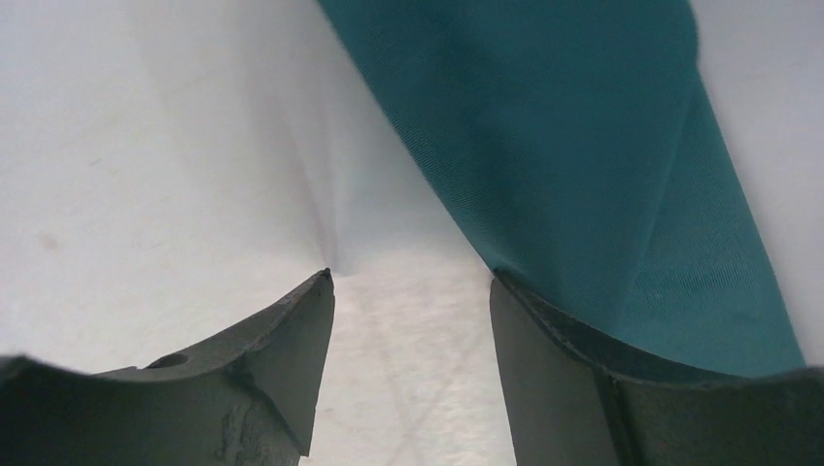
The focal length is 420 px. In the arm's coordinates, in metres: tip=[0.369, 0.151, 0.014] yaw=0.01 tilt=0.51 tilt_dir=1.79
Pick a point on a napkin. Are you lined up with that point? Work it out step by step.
Napkin: at (583, 146)
Spot straight below the gripper: (413, 273)
Gap right in the image ≈ 0.052 m
Gap up in the image ≈ 0.049 m
Image right, in the arm's axes = (cos(yaw), sin(yaw)) = (cos(0.01), sin(0.01)) = (1.000, 0.010)
Image up, in the arm's axes = (-sin(yaw), cos(yaw)) = (-0.010, 1.000)
Move = gap right × image right + gap up × image up = 0.052 × (1.000, 0.010) + 0.049 × (-0.010, 1.000) = (0.052, 0.050) m
Goal = tip + move = (0.369, 0.151) + (0.052, 0.050) = (0.421, 0.201) m
Length of the move = √(0.052² + 0.050²) = 0.072 m
Lined up (within 0.02 m)? 0.072 ≥ 0.02, so no
